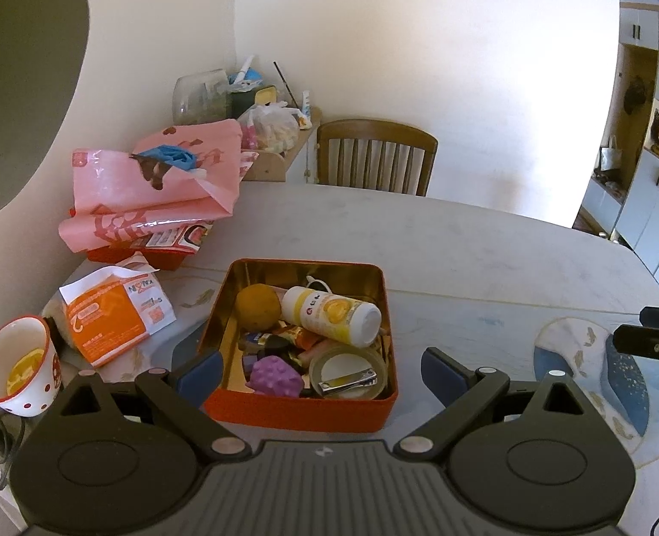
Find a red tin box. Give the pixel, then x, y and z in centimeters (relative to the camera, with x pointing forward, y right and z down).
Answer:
[301,411], at (25.2, -2.4, 12.1)

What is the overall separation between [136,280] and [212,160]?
0.806ft

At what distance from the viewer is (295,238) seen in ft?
1.732

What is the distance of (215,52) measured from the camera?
0.845 m

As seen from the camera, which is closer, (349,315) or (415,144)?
(349,315)

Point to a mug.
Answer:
[22,368]

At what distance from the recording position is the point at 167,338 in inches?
13.83

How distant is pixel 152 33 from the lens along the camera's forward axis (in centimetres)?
50.8

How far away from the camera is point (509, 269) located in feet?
1.604

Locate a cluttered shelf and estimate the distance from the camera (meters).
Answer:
(275, 160), 0.678 meters

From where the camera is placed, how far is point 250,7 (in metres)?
0.885

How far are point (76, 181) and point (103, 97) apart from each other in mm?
253

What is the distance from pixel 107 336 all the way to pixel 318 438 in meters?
0.252

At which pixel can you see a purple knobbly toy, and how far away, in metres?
(277,377), 0.268 metres

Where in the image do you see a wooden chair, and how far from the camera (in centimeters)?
[380,129], 110.6 centimeters

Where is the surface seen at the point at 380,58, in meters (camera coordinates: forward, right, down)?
(0.990, 0.190, -0.774)

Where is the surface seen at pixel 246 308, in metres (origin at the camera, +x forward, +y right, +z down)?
(0.333, -0.089, 0.043)

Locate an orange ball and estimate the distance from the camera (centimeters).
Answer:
(258, 307), 33.4 centimeters

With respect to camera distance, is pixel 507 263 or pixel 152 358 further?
pixel 507 263

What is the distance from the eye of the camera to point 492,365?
0.340 meters

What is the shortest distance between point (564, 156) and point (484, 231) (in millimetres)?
992

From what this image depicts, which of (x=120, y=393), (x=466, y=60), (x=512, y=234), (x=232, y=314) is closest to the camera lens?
(x=120, y=393)

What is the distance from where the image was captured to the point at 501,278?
46.8 centimetres
